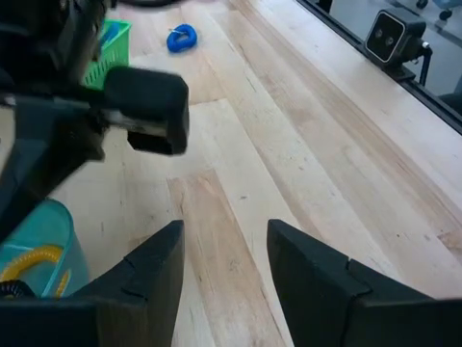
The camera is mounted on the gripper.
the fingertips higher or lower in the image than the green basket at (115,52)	lower
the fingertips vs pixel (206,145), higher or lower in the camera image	lower
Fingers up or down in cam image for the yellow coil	down
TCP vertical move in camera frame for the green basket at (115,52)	up
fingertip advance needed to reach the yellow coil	3.6 in
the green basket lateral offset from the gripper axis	left by 4.0 in
